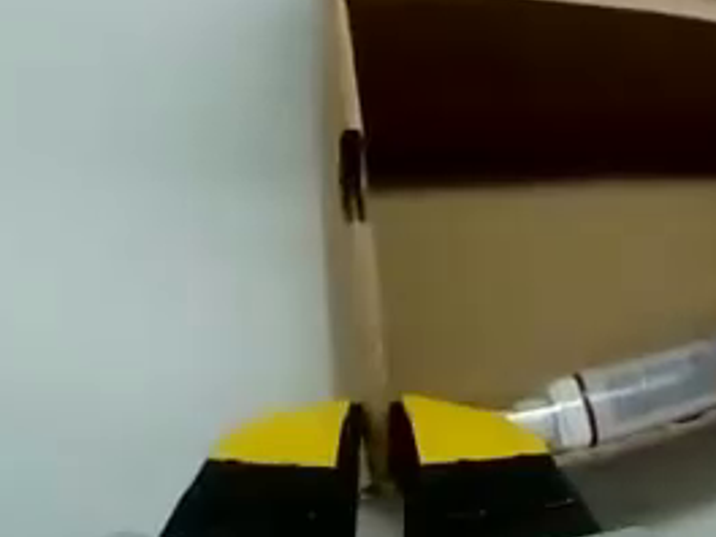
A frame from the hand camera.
The point at (x=432, y=334) or the point at (x=478, y=155), farther from camera?
the point at (x=478, y=155)
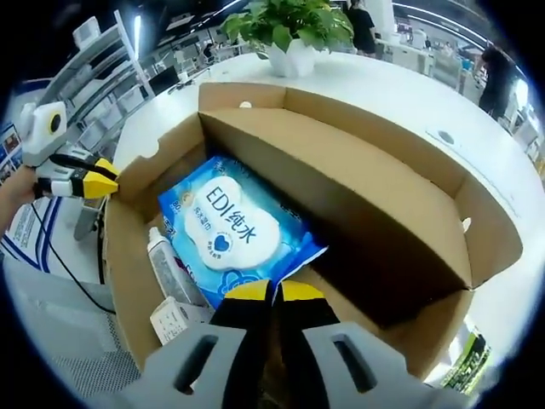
The point at (x=190, y=77) or the point at (x=154, y=83), farther from camera?
the point at (x=154, y=83)
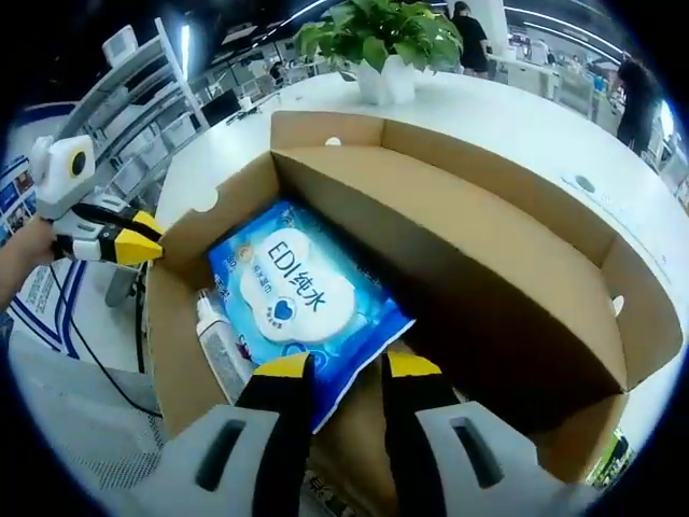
The point at (x=176, y=222) or the point at (x=431, y=232), farther from camera?
the point at (x=176, y=222)
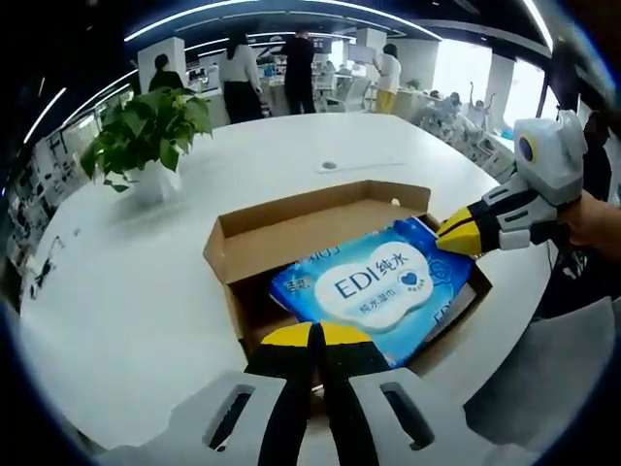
The point at (x=296, y=116) or the point at (x=183, y=216), farther from camera?
the point at (x=296, y=116)
